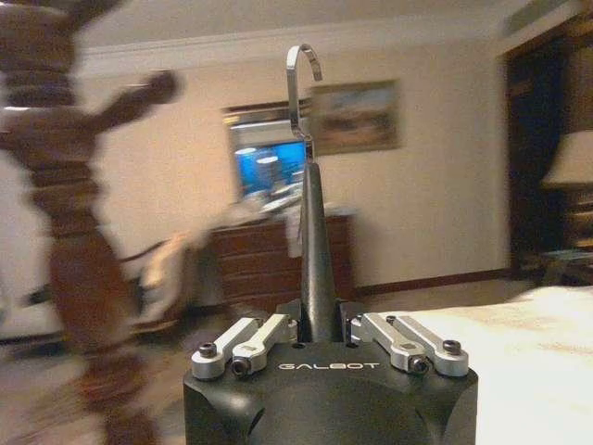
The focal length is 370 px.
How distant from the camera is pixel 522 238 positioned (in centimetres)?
343.3

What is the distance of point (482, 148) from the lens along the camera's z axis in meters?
3.444

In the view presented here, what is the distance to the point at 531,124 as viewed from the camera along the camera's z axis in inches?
126.81

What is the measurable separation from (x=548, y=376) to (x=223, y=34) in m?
3.278

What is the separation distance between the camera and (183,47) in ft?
10.517

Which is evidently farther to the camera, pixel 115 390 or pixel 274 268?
pixel 274 268

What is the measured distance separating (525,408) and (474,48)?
10.959 feet

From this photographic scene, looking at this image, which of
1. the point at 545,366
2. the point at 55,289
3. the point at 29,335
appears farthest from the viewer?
the point at 29,335

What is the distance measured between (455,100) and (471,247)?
4.619ft

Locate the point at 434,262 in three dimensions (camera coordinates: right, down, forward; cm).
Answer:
(134.5, 35.0, 359.7)

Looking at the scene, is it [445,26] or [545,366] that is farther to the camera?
[445,26]

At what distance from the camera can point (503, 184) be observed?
11.459 ft

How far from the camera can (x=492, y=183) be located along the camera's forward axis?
3496 millimetres

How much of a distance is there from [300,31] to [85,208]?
10.921 feet

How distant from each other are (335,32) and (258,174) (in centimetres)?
143.4

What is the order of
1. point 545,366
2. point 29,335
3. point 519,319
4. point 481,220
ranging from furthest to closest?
point 481,220
point 29,335
point 519,319
point 545,366

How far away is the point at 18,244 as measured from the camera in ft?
11.153

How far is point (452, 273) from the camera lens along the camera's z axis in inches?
142.47

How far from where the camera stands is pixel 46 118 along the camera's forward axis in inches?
13.98

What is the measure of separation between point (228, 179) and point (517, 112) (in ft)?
8.894

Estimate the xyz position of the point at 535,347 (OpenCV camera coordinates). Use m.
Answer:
(0.791, 0.399, 1.206)

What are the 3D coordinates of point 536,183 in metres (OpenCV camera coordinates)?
(2.146, -0.398, 3.265)

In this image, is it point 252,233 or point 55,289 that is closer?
point 55,289
